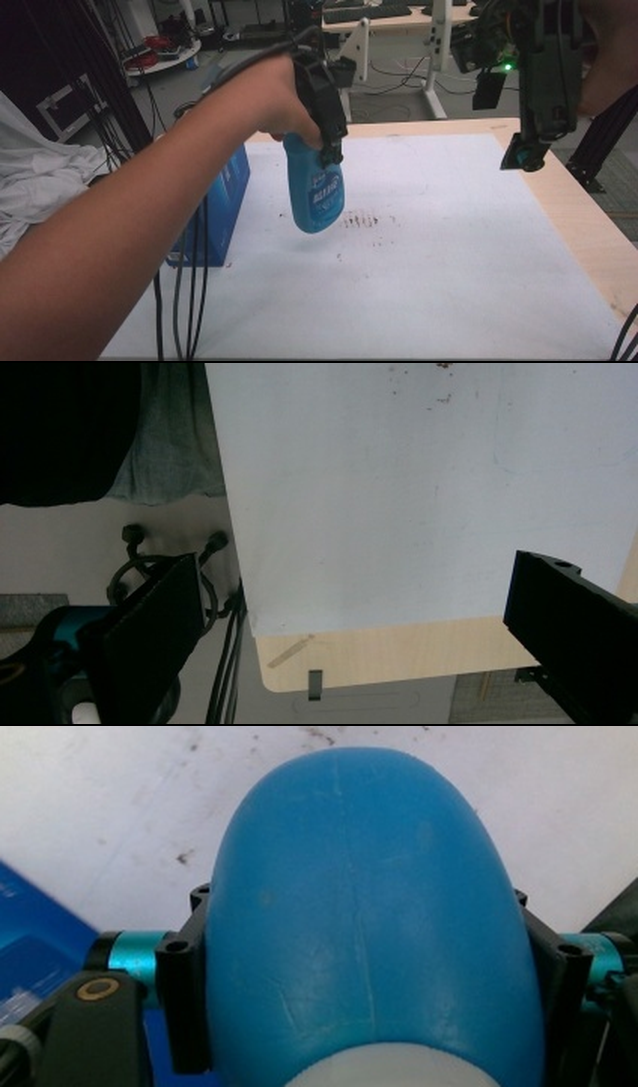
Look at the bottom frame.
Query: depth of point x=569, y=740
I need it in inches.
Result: Roughly 10.6 in.
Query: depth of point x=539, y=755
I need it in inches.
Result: Roughly 10.7 in.
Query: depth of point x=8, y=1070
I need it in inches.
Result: Roughly 2.5 in.
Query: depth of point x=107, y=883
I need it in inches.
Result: Roughly 11.9 in.
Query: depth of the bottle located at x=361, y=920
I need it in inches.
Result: Roughly 2.8 in.
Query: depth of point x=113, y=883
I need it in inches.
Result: Roughly 11.9 in.
